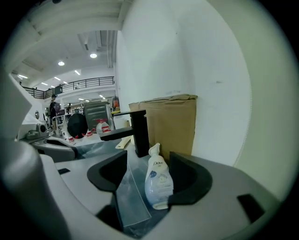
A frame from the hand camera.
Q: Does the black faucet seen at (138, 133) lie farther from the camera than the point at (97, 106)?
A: No
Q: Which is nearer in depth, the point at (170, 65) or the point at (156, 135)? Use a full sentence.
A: Weighing the point at (170, 65) against the point at (156, 135) for camera distance, the nearer is the point at (170, 65).
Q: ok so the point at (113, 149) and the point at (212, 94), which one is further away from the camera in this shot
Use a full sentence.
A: Measured from the camera, the farther of the point at (113, 149) and the point at (212, 94) is the point at (113, 149).
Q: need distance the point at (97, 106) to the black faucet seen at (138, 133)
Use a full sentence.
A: distance from the point at (97, 106) to the black faucet seen at (138, 133) is roughly 56.5 inches
